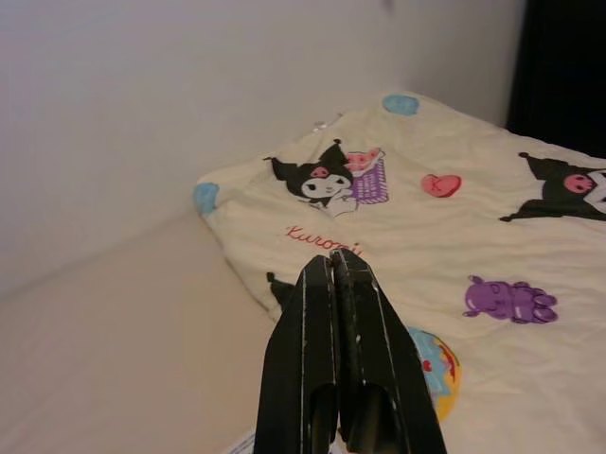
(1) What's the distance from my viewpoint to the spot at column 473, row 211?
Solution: roughly 67.3 centimeters
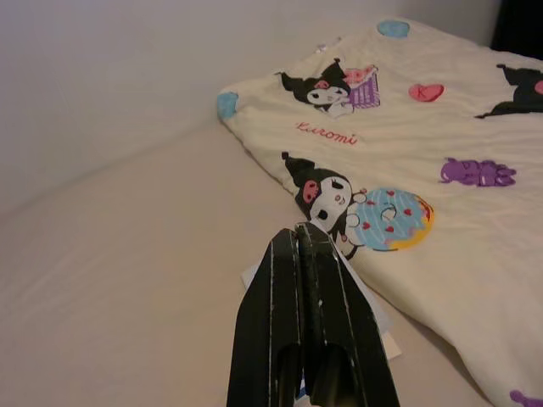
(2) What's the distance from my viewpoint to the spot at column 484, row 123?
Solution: roughly 67.0 centimeters
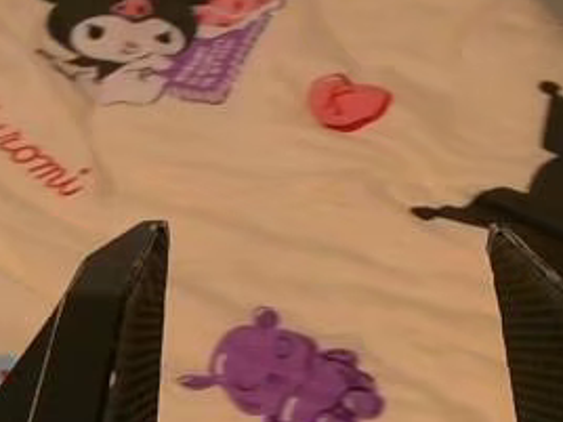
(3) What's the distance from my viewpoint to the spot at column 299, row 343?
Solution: roughly 53.9 centimeters
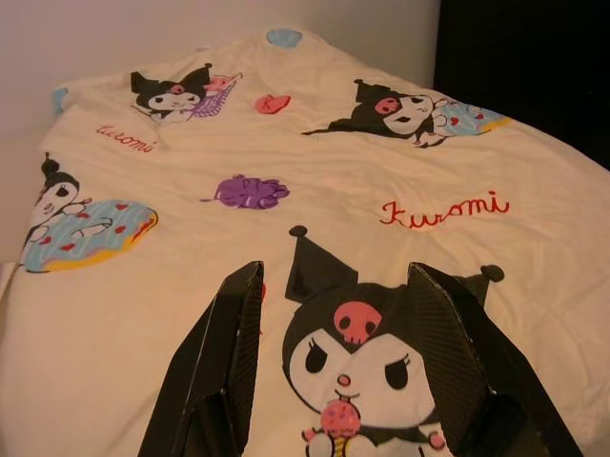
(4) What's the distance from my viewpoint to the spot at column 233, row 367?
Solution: roughly 7.3 centimeters
